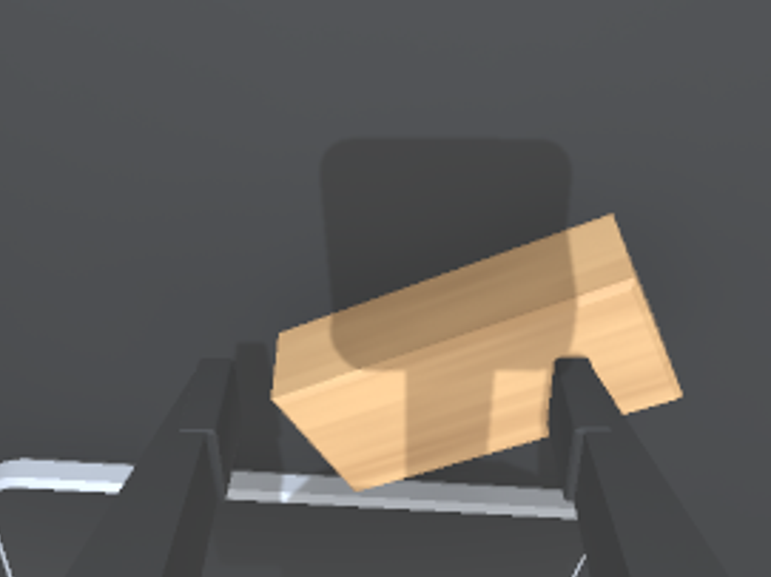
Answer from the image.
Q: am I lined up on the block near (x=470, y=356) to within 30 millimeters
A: yes
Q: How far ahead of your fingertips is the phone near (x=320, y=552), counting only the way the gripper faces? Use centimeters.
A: 3.1 centimeters
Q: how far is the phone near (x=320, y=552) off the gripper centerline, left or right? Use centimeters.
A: 1.9 centimeters left
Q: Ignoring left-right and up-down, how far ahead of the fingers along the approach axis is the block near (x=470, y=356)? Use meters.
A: 0.005 meters
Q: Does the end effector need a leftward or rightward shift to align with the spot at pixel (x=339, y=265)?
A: left
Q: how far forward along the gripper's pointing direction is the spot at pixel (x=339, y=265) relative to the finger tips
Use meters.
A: 0.024 meters
